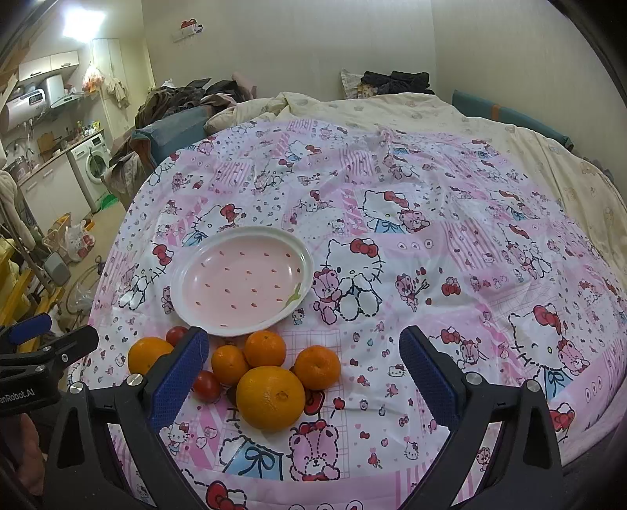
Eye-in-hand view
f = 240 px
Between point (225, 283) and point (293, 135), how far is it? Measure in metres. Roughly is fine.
0.55 m.
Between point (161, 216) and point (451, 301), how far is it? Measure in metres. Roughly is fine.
0.53 m.
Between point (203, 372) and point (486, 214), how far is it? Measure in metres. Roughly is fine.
0.51 m.
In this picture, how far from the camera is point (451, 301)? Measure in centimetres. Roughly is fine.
27 cm.
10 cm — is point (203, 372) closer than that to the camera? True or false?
False.
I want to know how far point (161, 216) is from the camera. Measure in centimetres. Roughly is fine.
43 cm.
